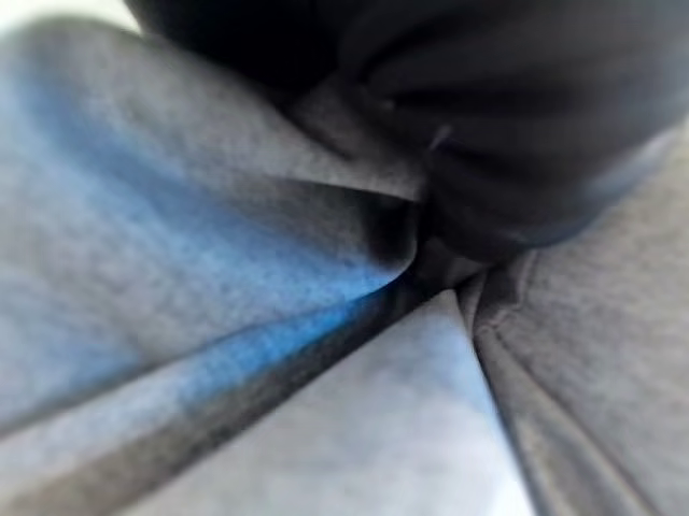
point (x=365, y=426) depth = 6.5 cm
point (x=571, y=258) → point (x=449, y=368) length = 3.8 cm
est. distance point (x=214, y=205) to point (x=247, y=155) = 1.3 cm
